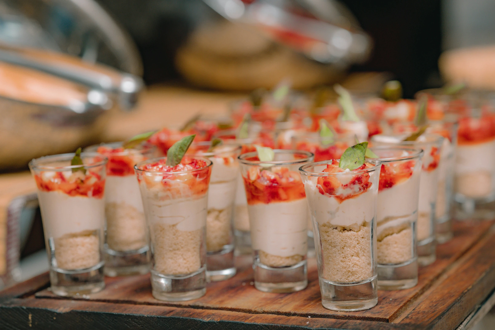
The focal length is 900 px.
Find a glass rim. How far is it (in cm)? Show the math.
Position in the image: (325, 173)
Edges: (299, 170), (380, 166)
Apparent size = sqrt((380 - 299)^2 + (170 - 166)^2) = 81 px
True size ≈ 5.2 cm
Depth = focal length * true size / apparent size = 900 * 5.2 / 81 = 57.8 cm
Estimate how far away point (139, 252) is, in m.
0.694
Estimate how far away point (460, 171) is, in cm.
82.4
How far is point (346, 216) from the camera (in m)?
0.571
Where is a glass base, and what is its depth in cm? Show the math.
Position in the image: (349, 295)
Edges: (321, 296), (377, 294)
Apparent size = sqrt((377 - 321)^2 + (296 - 294)^2) = 56 px
True size ≈ 3.7 cm
Depth = focal length * true size / apparent size = 900 * 3.7 / 56 = 59.5 cm
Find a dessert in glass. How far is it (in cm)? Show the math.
Position in the image: (344, 231)
Edges: (338, 160), (351, 310)
Apparent size = sqrt((351 - 338)^2 + (310 - 160)^2) = 151 px
True size ≈ 9.7 cm
Depth = focal length * true size / apparent size = 900 * 9.7 / 151 = 57.8 cm
